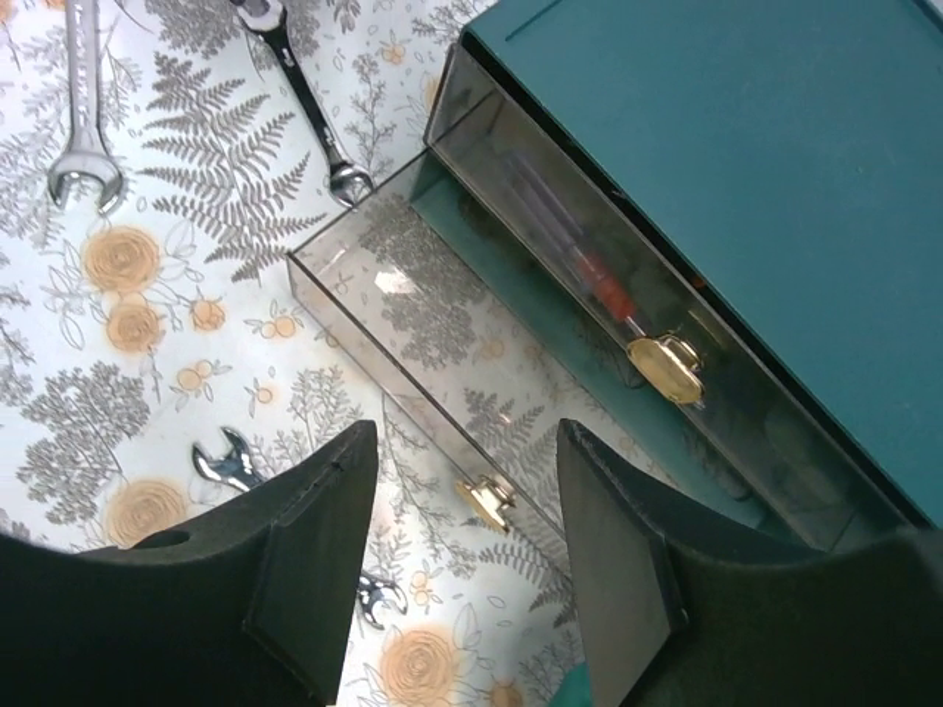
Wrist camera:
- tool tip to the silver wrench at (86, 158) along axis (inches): 8.8
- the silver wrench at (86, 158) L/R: left
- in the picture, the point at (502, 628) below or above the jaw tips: below
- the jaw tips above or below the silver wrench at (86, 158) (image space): below
